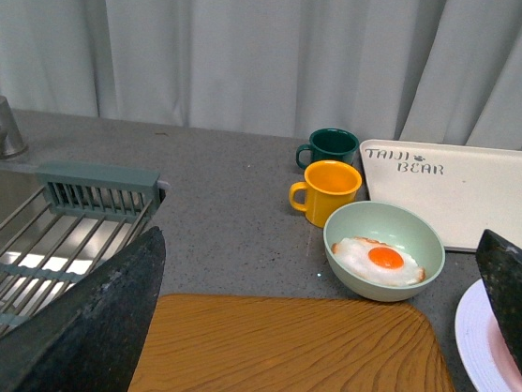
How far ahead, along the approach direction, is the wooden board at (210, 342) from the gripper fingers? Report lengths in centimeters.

14.7 cm

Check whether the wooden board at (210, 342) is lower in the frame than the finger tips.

yes

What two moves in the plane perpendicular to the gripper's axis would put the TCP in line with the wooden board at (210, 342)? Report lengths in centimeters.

7.8 cm left, 24.6 cm down

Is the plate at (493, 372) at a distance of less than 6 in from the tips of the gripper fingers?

no

